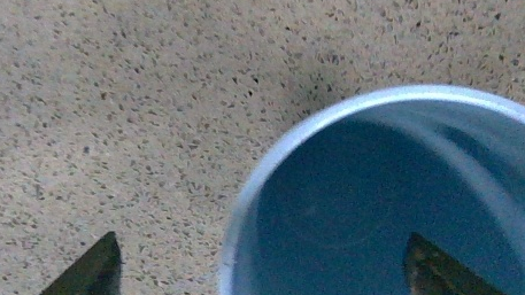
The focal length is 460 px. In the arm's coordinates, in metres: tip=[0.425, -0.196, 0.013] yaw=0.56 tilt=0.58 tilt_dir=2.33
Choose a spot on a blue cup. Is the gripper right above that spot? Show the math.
Blue cup: at (462, 168)
Where the gripper would land: (253, 248)
Error right in the picture ≈ 0.064 m
Error up in the picture ≈ 0.020 m
Picture right, in the arm's axes = (cos(yaw), sin(yaw)) = (cos(0.56), sin(0.56)) = (0.847, 0.531)
Picture up, in the arm's axes = (-sin(yaw), cos(yaw)) = (-0.531, 0.847)
Move = error right × picture right + error up × picture up = 0.064 × (0.847, 0.531) + 0.020 × (-0.531, 0.847) = (0.044, 0.051) m
Goal = tip + move = (0.425, -0.196) + (0.044, 0.051) = (0.469, -0.145) m
Distance to move = √(0.044² + 0.051²) = 0.067 m
Lined up (within 0.02 m)? 0.067 ≥ 0.02, so no
